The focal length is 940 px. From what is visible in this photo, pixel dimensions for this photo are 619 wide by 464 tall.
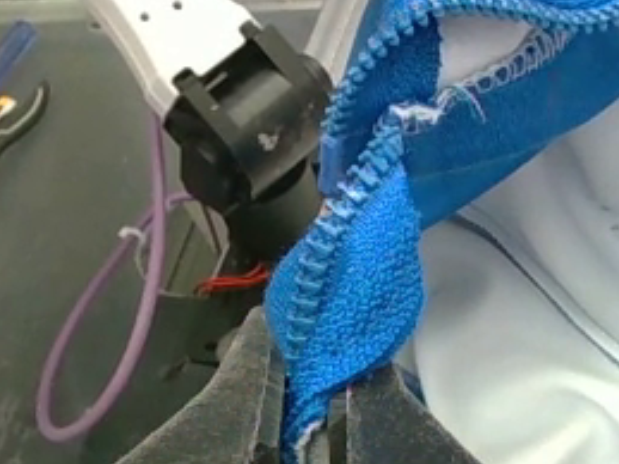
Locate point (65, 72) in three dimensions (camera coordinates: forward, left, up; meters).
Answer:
(0.813, 0.209, 0.137)

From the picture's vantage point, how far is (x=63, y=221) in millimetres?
684

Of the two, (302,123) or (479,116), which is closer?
(479,116)

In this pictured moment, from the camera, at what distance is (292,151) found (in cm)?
51.1

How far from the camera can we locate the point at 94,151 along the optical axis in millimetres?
729

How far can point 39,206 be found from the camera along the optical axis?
2.305 feet

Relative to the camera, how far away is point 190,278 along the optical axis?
61.0cm

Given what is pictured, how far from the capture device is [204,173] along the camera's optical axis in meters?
0.51

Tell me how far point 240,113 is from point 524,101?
34.9 cm

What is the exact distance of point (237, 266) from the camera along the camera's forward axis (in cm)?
59.5

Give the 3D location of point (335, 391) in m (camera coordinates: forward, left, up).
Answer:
(0.106, -0.003, -0.018)

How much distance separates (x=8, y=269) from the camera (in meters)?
0.67

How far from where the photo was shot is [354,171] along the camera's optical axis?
12.1 cm

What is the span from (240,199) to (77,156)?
0.25 metres

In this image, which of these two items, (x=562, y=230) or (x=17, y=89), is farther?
(x=17, y=89)

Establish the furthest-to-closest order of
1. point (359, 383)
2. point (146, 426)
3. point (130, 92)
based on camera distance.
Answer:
1. point (130, 92)
2. point (146, 426)
3. point (359, 383)

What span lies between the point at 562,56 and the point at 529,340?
253 millimetres

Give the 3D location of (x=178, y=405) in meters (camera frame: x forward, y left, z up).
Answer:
(0.546, 0.075, -0.099)

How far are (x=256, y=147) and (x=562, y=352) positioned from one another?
0.641 feet

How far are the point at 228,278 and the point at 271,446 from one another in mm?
499

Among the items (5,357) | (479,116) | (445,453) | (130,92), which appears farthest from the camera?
(130,92)

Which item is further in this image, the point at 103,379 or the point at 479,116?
the point at 103,379

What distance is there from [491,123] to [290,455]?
75 millimetres
